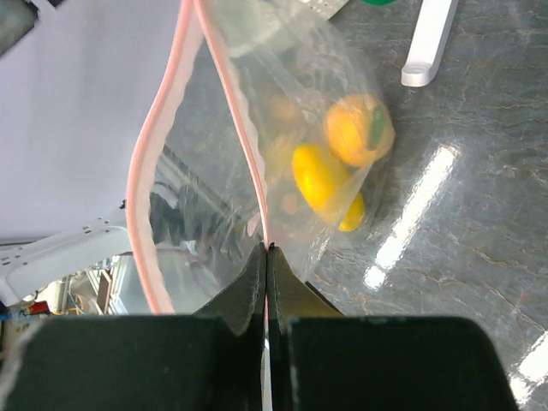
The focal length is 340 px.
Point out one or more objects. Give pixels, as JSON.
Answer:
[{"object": "round orange fruit", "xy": [360, 128]}, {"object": "zipper", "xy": [247, 145]}]

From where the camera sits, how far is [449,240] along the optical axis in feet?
1.150

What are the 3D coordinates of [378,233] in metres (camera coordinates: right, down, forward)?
(0.128, 0.033, 0.407)

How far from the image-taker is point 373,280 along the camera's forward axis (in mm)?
412

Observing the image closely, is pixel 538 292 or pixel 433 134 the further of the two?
pixel 433 134

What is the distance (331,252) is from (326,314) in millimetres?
388

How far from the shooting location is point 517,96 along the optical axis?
0.307m

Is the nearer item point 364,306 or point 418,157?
point 418,157

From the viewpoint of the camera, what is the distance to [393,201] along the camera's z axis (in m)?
0.393

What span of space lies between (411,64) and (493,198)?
16.1 centimetres

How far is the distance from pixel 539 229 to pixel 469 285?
0.082m

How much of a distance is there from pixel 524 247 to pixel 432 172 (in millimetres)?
110

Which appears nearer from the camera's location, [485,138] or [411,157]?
[485,138]

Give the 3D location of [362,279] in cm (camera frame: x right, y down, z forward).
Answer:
(11.4, 9.2, 42.3)

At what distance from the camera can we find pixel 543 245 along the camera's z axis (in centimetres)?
29.7

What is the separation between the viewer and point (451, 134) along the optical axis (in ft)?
1.139

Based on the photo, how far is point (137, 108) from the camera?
76.8 cm

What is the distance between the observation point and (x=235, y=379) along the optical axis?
0.052m
